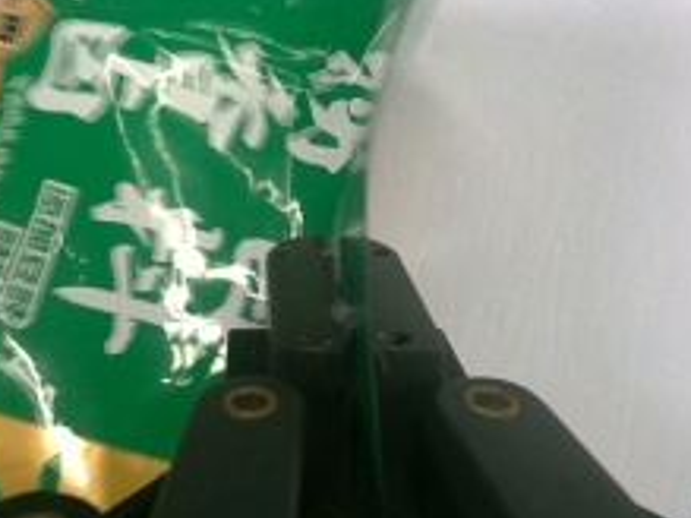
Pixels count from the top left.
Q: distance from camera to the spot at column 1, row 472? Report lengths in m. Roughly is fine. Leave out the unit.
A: 0.11
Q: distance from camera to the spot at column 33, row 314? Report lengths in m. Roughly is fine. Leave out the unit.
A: 0.12
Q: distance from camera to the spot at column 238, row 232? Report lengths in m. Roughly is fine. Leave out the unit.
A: 0.12
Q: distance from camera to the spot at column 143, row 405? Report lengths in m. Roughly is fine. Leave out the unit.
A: 0.11
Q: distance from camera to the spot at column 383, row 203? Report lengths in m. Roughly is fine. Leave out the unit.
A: 0.14
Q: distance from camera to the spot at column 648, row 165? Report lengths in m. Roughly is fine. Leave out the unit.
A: 0.14
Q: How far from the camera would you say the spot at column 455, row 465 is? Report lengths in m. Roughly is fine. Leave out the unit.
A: 0.07
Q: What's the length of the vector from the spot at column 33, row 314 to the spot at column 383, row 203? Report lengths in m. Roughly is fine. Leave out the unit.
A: 0.07
